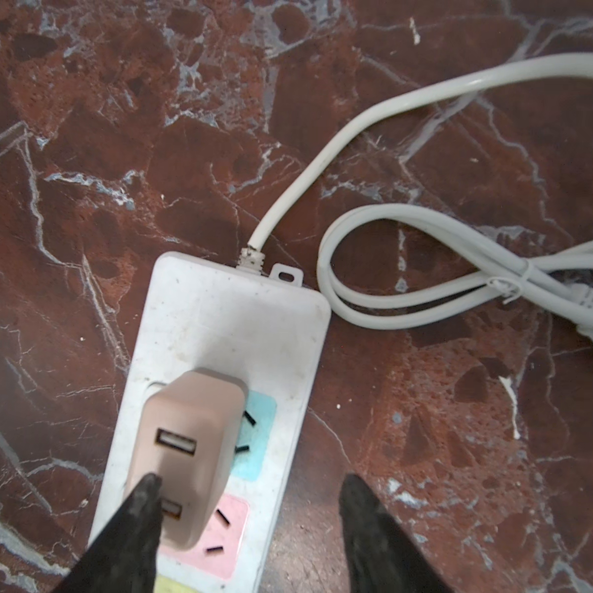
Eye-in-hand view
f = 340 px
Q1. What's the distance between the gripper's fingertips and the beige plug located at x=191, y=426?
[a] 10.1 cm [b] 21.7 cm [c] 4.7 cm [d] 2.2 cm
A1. [d]

